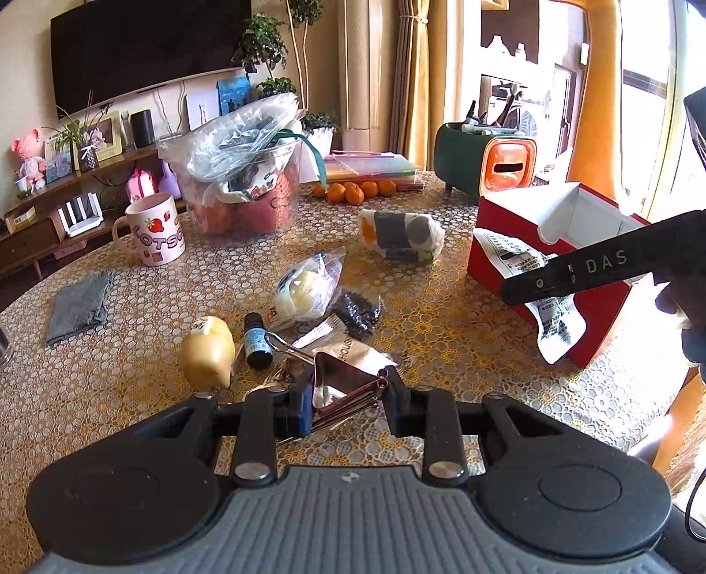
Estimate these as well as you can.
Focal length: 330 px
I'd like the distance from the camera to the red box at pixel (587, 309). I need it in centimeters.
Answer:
Approximately 26.0 centimeters.
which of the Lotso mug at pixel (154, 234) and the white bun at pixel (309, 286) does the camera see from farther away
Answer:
The Lotso mug, it's more distant.
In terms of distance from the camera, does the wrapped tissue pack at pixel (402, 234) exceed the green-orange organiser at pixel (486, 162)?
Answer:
no
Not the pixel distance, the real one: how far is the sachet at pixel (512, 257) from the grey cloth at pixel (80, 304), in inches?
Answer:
Roughly 21.0 inches.
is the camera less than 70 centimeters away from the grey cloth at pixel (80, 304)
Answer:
yes
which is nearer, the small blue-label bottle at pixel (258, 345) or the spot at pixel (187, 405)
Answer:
The spot at pixel (187, 405) is closer.
